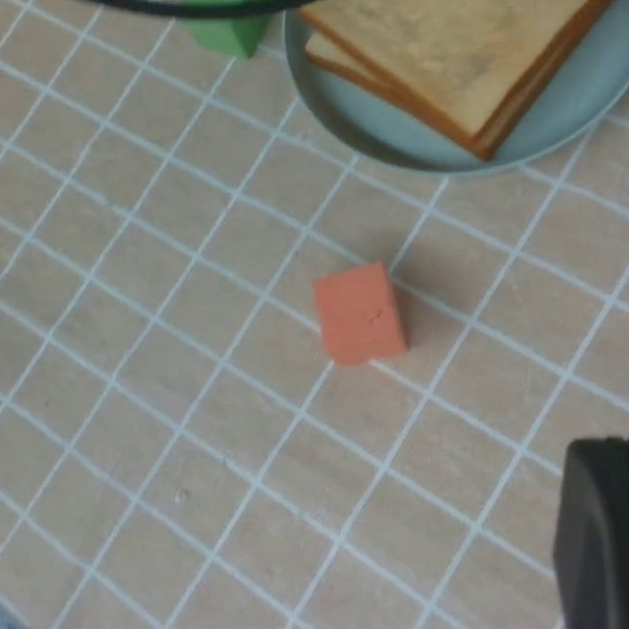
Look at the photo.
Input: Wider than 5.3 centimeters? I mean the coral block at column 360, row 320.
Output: no
